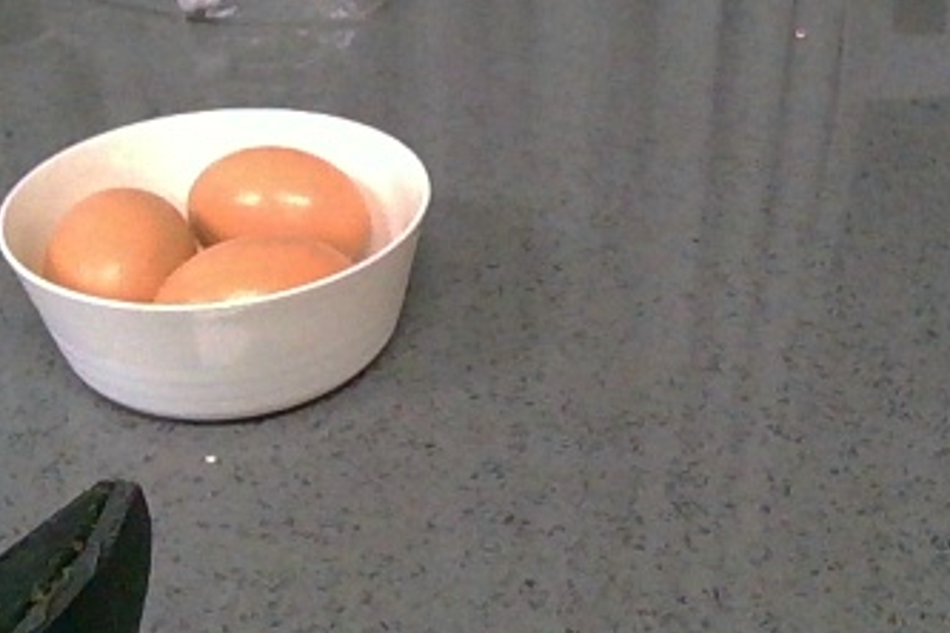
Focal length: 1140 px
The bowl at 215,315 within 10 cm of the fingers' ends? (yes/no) No
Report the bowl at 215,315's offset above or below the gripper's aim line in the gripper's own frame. 8.0 cm down
